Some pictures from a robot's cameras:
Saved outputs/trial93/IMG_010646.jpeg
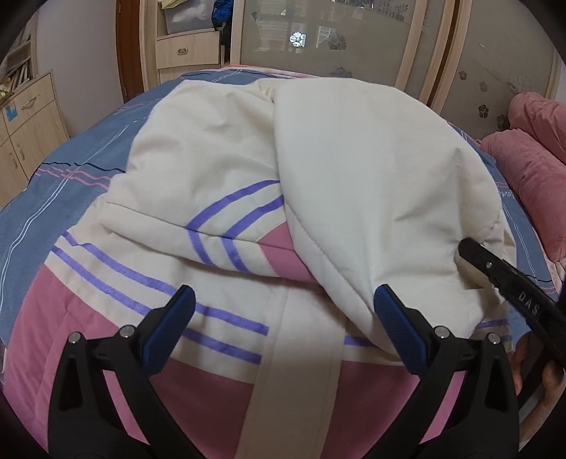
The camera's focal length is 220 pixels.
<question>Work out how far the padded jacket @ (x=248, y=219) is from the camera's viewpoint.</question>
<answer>0.148 m</answer>
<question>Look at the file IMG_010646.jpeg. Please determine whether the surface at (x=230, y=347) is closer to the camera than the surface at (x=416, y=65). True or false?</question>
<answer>true</answer>
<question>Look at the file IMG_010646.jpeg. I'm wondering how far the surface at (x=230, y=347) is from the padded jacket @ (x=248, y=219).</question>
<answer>0.086 m</answer>
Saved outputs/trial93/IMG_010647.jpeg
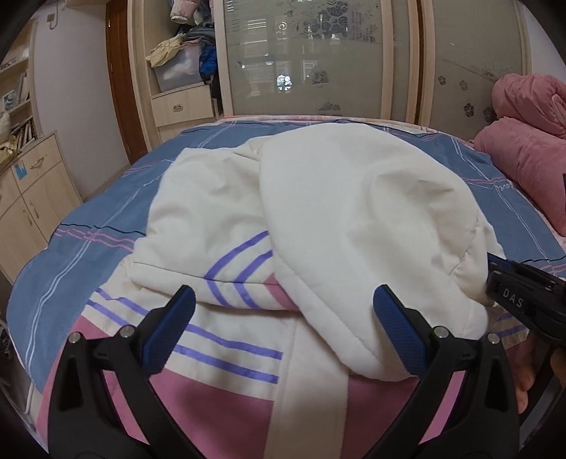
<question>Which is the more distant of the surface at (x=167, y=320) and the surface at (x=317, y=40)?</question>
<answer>the surface at (x=317, y=40)</answer>
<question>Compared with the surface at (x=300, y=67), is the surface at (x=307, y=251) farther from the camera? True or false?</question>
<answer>false</answer>
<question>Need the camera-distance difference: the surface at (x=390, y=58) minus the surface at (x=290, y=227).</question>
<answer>0.537 m</answer>
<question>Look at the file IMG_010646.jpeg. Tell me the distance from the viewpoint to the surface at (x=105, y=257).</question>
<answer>0.131 m</answer>
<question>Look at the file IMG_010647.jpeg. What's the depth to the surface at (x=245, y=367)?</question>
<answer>0.140 m</answer>
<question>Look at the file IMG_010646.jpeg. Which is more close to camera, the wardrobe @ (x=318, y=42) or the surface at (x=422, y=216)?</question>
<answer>the surface at (x=422, y=216)</answer>
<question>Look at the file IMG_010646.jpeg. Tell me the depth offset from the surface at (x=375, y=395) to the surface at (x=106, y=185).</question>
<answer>0.101 m</answer>
